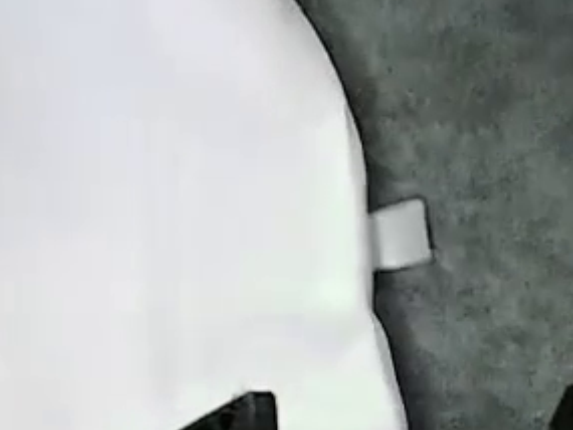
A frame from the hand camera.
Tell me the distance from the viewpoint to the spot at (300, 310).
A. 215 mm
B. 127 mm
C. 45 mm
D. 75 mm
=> A.
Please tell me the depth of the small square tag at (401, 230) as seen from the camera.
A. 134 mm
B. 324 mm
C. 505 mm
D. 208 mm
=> D.
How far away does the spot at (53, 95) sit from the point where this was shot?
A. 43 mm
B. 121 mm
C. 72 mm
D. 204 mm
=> D.
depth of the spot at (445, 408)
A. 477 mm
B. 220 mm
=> B.
